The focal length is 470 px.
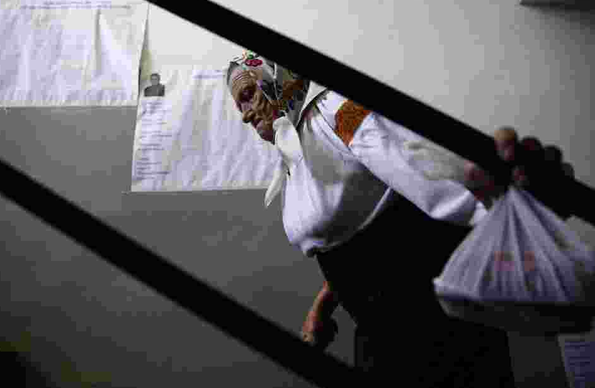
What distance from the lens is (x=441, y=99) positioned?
1918mm

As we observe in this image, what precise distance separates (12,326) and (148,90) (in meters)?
0.99

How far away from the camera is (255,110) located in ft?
3.94

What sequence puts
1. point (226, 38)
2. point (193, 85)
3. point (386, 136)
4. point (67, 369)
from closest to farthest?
point (226, 38) < point (386, 136) < point (67, 369) < point (193, 85)

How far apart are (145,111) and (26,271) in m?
0.73

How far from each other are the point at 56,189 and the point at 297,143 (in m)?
1.19

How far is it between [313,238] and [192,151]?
1036mm

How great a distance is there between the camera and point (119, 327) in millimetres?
1619

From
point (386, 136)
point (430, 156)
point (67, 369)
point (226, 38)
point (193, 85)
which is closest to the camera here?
point (226, 38)

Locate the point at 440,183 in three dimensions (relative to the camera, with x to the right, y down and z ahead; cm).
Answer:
(21, -2, 70)

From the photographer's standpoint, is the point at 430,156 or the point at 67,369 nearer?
the point at 430,156

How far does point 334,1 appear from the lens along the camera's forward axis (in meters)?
2.01

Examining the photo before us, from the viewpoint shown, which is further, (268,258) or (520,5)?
(520,5)

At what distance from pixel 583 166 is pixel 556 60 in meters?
0.46

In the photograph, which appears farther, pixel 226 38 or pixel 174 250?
pixel 174 250

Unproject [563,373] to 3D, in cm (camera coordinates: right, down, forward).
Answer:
(92, 62, 164)

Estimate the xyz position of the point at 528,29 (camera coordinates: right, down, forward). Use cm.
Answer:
(98, -69, 200)

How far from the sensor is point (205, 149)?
1.84 meters

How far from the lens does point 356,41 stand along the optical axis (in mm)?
1967

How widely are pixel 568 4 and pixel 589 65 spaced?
293 millimetres

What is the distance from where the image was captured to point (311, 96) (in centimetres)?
100

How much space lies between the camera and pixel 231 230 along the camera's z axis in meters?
1.76

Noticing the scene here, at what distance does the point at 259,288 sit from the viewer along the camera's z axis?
66.6 inches
